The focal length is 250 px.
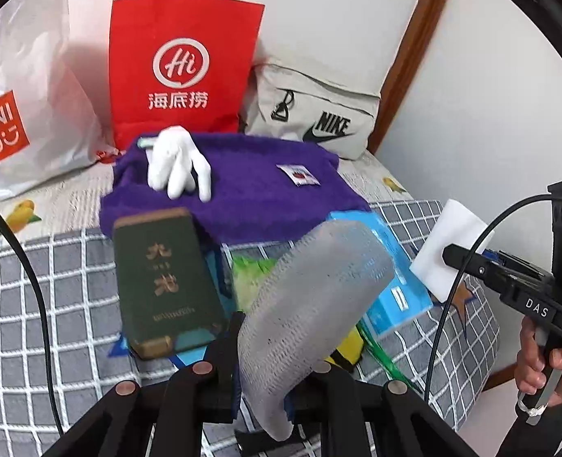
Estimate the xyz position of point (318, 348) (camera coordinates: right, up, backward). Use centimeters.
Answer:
(1.1, -3.3, -6.3)

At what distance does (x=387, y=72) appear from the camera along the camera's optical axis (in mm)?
627

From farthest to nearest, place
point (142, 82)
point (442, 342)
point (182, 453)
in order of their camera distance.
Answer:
point (142, 82), point (442, 342), point (182, 453)

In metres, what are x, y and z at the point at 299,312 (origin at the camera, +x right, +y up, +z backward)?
(0.005, -0.023, -0.065)

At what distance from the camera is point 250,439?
0.507ft

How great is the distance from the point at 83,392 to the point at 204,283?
15.4 centimetres

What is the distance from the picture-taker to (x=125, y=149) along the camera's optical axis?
365mm

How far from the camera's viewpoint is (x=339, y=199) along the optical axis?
1.300ft

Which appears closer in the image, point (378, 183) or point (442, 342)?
point (442, 342)

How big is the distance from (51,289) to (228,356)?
23.6 centimetres

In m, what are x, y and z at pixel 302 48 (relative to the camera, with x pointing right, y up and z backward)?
(0.062, 0.434, -0.489)

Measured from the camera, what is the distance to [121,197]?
0.770ft

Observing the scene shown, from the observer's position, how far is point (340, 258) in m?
0.065

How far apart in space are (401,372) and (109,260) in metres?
0.359

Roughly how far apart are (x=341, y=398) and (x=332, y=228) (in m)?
0.050

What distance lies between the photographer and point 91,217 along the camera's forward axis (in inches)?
10.01

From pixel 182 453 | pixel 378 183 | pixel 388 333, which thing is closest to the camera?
pixel 182 453

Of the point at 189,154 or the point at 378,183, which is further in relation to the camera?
the point at 378,183

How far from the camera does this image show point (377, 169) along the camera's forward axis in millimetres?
604

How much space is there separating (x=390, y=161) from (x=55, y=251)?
2.843 ft

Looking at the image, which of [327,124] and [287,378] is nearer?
[287,378]

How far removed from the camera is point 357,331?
0.733ft

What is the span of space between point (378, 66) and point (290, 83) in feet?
1.320
